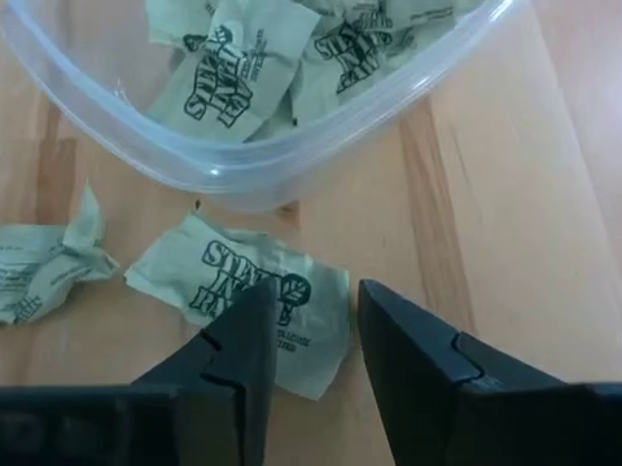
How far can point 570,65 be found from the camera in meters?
0.143

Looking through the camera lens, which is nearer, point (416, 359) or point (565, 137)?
point (416, 359)

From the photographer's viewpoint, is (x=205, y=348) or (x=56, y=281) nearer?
(x=205, y=348)

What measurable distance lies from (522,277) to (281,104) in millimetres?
80

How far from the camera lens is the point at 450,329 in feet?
0.261

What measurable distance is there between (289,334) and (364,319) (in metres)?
0.019

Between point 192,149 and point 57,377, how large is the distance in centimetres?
7.0

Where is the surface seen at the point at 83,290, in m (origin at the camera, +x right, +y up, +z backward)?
(-0.059, -0.015, -0.106)

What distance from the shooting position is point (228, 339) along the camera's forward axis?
7.1cm

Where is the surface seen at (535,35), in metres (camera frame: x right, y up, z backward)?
(0.076, 0.067, -0.147)

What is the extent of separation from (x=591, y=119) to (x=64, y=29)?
17.2cm

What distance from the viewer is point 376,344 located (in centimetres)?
9.3

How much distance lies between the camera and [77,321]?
4.07 inches

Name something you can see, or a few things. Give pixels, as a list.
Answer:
- clear tub [252,163]

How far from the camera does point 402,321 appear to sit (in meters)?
0.083

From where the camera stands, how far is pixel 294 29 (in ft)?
0.333

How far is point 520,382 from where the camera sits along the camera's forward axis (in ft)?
0.204

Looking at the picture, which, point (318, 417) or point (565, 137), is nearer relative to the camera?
point (318, 417)
